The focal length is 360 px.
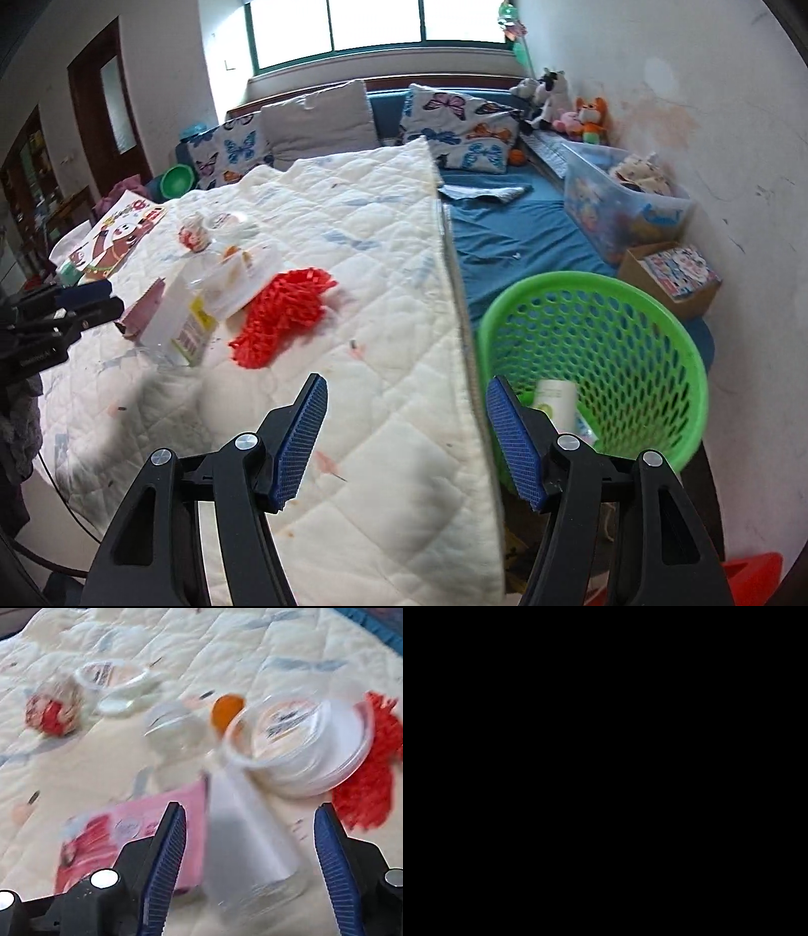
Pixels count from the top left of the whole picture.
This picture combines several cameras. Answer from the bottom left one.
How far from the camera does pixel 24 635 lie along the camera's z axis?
18.57 inches

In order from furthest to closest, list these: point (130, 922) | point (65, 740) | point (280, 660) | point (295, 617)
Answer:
point (295, 617) → point (280, 660) → point (65, 740) → point (130, 922)

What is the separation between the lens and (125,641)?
41.3 centimetres

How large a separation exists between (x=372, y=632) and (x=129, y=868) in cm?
105.6

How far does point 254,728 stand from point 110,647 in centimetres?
26.0

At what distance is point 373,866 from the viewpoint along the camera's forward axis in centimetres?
8.4

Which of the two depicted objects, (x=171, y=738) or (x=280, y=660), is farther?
(x=280, y=660)

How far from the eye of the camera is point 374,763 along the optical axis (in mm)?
219

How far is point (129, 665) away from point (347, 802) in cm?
22.9

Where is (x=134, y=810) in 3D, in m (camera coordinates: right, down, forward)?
(-0.038, 0.023, 0.201)

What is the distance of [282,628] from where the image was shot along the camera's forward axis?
0.394 metres

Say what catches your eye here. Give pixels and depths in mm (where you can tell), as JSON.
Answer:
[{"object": "pink carton", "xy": [193, 832]}, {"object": "red mesh net", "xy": [370, 769]}, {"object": "red-and-white wrapper", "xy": [54, 713], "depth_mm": 292}, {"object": "orange cap", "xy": [228, 711], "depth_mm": 251}, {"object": "clear plastic bottle", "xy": [248, 838]}]

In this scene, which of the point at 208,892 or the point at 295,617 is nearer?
the point at 208,892

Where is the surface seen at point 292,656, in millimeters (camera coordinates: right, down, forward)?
(94, -120, 353)

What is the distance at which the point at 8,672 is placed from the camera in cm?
41.0

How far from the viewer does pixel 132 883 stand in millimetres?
84

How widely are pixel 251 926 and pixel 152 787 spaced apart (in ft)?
0.409

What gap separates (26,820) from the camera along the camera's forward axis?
0.859ft
